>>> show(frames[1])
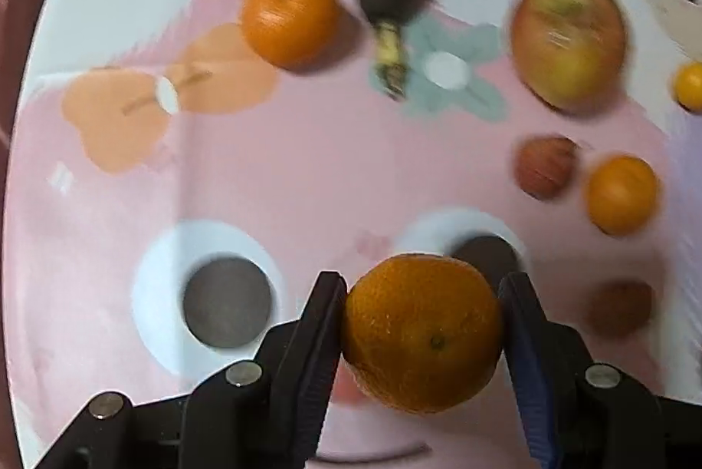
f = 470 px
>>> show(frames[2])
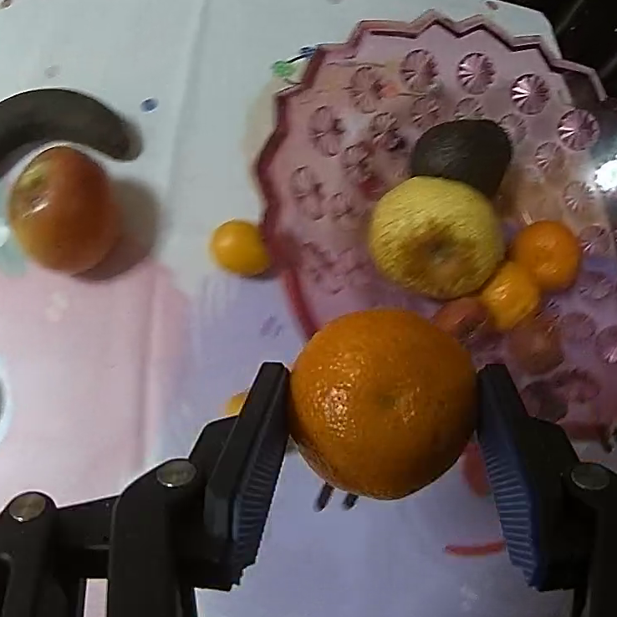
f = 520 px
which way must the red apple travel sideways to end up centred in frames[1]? left
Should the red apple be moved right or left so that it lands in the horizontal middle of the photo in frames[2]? right
